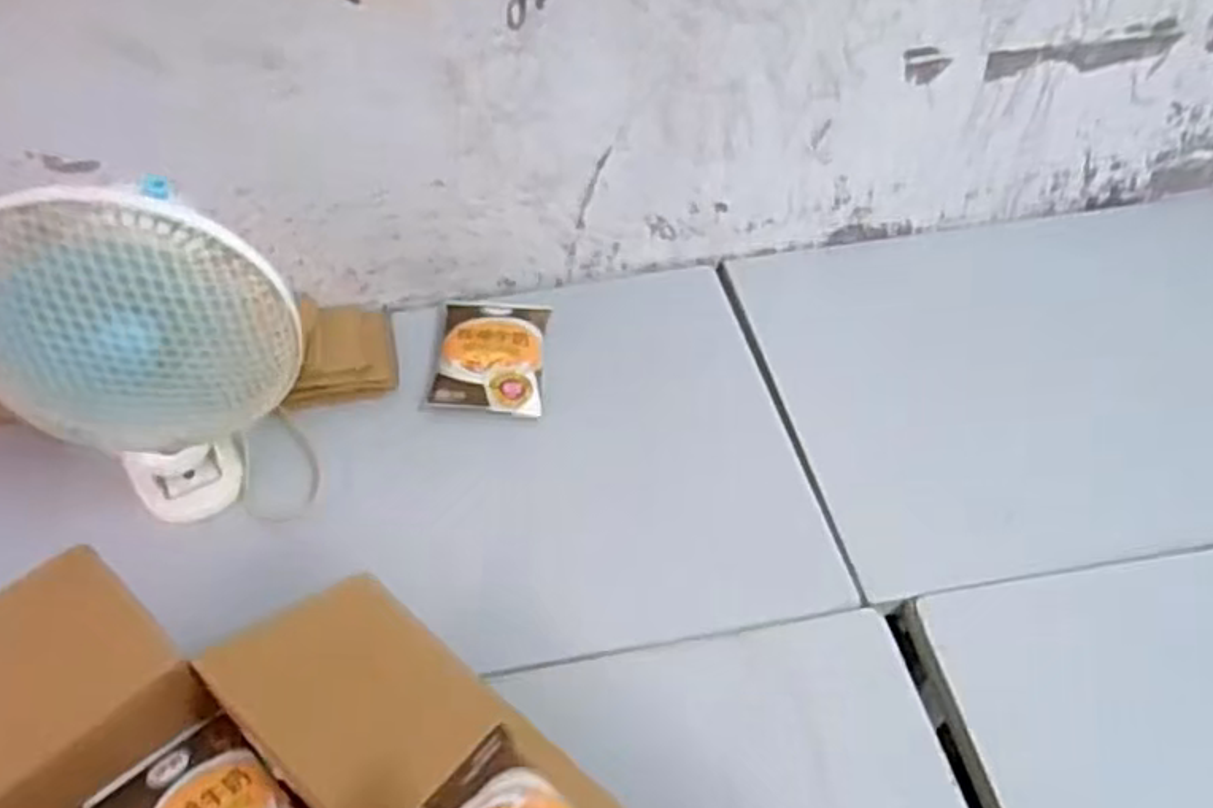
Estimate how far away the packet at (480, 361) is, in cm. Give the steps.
Edges: (436, 356), (543, 365)
Actual size ≈ 9.8 cm
Apparent size = √((543 − 436)² + (365 − 356)²) = 107 px
Focal length ≈ 990 px
Depth = focal length × actual size ÷ apparent size = 990 × 9.8 ÷ 107 = 90.7 cm
